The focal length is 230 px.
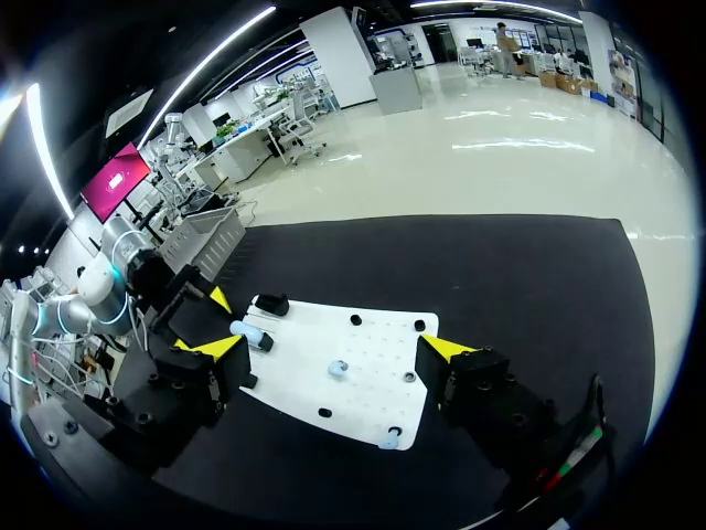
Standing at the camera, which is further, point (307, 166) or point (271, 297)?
point (307, 166)

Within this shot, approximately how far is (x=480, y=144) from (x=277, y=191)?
90.57 inches

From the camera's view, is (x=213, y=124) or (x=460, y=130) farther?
(x=213, y=124)

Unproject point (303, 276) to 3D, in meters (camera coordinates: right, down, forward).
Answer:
(-0.060, 0.031, 0.386)

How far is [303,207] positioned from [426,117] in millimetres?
2190

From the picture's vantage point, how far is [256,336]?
274 millimetres

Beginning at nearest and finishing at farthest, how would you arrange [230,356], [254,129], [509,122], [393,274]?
1. [230,356]
2. [393,274]
3. [509,122]
4. [254,129]

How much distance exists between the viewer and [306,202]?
2166 mm

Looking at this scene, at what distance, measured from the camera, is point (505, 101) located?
238.0 centimetres

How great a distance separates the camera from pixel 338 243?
0.408 meters

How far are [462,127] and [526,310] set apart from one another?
2.753 metres

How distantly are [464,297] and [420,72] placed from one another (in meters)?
6.317

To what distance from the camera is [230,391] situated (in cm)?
7.5

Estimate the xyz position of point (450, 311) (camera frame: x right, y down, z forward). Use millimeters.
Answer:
(132, 64, 251)

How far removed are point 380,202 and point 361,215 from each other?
0.186m

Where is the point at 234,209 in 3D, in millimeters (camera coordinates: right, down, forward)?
(-262, -121, 532)

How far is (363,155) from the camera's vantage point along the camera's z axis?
242.7 cm

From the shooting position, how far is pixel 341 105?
169.42 inches

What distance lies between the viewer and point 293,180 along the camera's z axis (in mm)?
2650

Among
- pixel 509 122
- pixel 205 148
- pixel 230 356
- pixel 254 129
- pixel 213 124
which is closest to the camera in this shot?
pixel 230 356

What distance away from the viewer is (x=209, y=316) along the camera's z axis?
413 mm

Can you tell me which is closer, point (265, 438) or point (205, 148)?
point (265, 438)

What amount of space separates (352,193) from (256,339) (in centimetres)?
182.7
